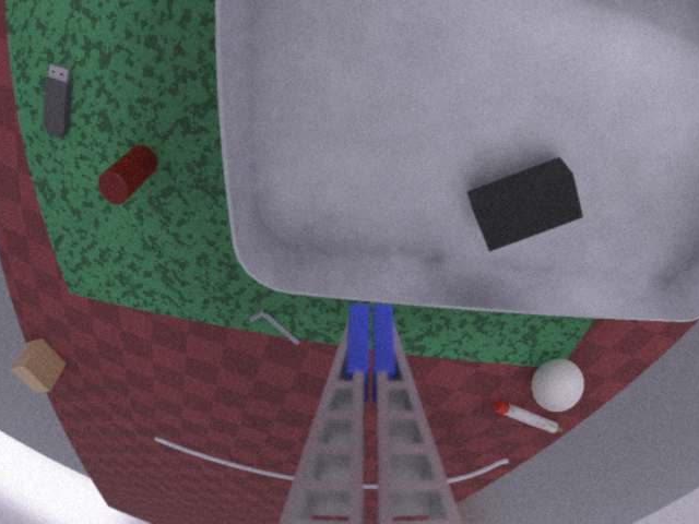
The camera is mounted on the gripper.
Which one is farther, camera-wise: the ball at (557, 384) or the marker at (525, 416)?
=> Comparing the marker at (525, 416) and the ball at (557, 384), the more distant object is the marker.
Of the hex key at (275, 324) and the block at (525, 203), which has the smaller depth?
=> Measured from the camera, the closer of the hex key at (275, 324) and the block at (525, 203) is the block.
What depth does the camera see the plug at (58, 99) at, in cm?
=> From where the picture was taken, the plug at (58, 99) is about 19.4 cm away.
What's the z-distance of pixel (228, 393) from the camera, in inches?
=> In camera coordinates, pixel (228, 393) has a depth of 14.5 in.
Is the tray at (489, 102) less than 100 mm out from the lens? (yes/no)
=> no
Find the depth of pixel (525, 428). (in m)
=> Pixel (525, 428) lies at roughly 0.371 m from the camera.
